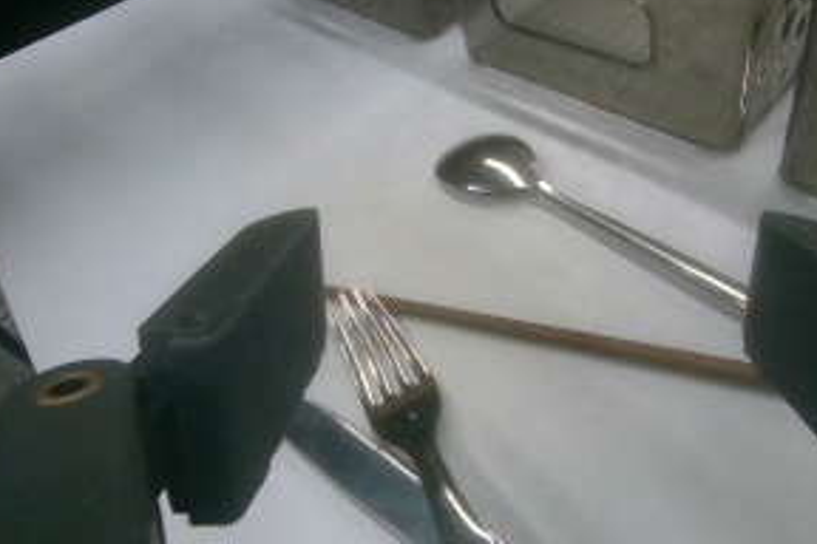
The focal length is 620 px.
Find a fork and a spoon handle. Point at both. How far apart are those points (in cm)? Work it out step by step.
Fork: pixel (390, 372), depth ~ 20.5 cm
Spoon handle: pixel (719, 287), depth ~ 20.5 cm
Gap across the image ~ 11.3 cm
Depth gap = 20.5 - 20.5 = 0.0 cm
Straight-line distance = sqrt(gap across the image**2 + depth gap**2) = sqrt(11.3**2 + 0.0**2) = 11.3 cm
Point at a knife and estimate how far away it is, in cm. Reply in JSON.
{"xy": [375, 480], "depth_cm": 18.0}
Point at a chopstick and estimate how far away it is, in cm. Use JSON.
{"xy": [690, 364], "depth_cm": 18.6}
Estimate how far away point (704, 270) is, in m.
0.21
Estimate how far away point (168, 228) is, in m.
0.28
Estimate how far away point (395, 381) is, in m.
0.20
